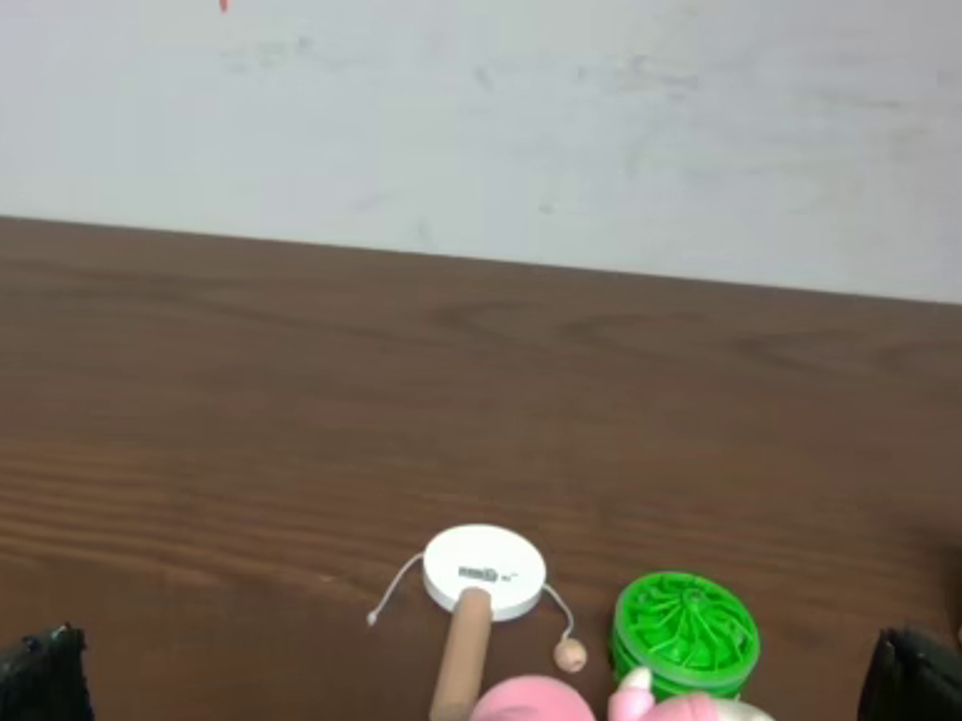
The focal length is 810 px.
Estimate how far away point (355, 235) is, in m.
0.61
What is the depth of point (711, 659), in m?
0.28
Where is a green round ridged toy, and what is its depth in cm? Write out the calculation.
Location: (684, 622)
Opposite edges: (614, 634), (756, 634)
Size in the image = 756 - 614 = 142 px
Actual size ≈ 5.2 cm
Depth = focal length × actual size / size in the image = 810 × 5.2 / 142 = 29.7 cm
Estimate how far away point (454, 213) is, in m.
0.60
